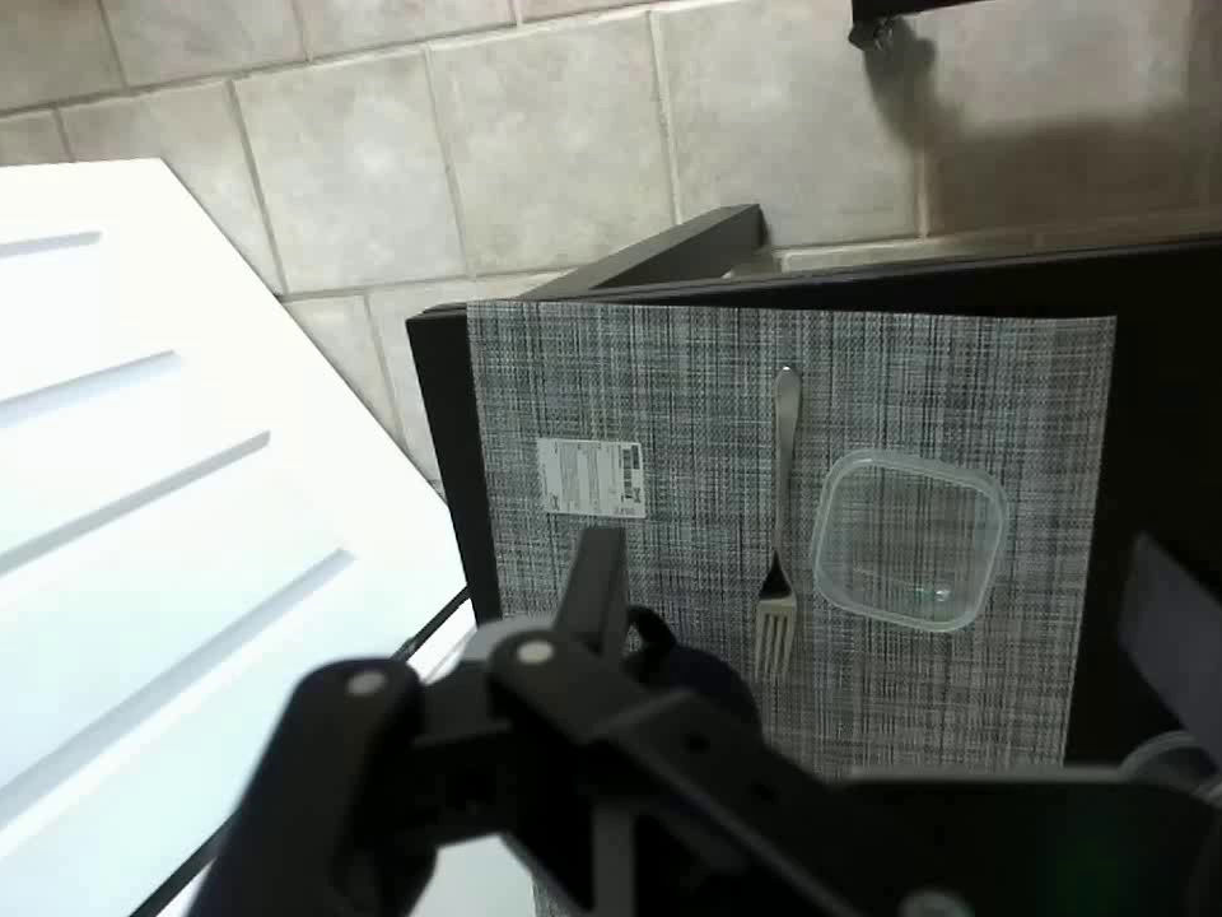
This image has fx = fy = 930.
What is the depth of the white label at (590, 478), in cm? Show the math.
Physical span: about 6.2 cm
Endpoints: (540, 478), (644, 478)
Span in the image = 644 - 540 = 104 px
Distance = focal length * physical span / span in the image = 930 * 6.2 / 104 = 55.4 cm
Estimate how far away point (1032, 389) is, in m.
0.444
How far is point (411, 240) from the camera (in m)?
1.294
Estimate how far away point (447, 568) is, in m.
1.361
